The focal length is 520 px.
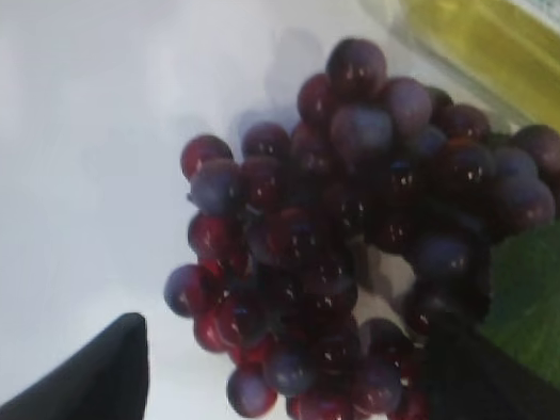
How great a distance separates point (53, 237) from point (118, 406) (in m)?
0.14

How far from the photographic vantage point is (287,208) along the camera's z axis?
0.16 m

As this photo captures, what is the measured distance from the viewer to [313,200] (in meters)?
0.16

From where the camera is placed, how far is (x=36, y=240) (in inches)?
8.87

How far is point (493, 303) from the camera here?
0.15m

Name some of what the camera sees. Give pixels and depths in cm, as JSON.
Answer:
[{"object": "dark red grape", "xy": [339, 269], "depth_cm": 16.3}]

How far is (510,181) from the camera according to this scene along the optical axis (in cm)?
15.6

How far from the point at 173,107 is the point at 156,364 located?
0.11 m

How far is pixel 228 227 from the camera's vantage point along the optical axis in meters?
0.18

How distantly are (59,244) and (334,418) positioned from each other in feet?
0.44

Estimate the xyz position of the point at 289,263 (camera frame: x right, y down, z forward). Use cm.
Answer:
(0.3, 1.7, 16.1)

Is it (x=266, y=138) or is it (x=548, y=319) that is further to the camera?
(x=266, y=138)

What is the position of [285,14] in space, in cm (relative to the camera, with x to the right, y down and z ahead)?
(0.2, -7.9, 21.2)

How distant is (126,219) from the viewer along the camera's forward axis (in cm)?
22.2

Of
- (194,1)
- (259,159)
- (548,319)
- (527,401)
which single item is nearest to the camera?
(527,401)

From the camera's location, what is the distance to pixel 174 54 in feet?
0.71

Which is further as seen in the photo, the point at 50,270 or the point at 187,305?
the point at 50,270

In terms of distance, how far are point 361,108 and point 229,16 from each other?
8.9 centimetres
